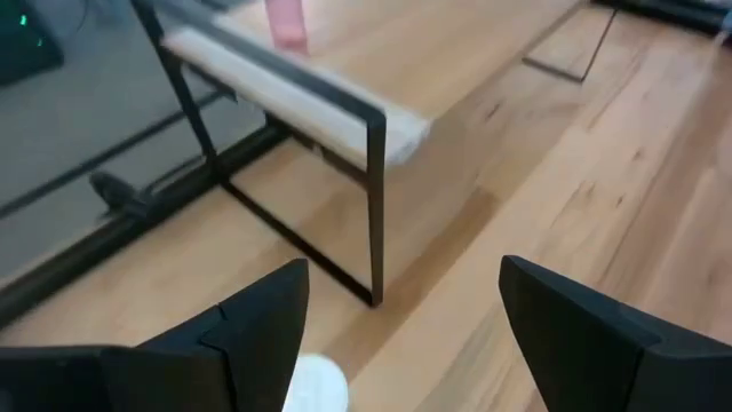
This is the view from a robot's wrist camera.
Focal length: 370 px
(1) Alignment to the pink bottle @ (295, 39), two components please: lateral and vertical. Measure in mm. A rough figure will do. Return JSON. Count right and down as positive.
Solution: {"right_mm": -60, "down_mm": -78}
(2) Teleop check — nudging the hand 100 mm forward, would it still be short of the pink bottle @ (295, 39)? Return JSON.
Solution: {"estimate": true}
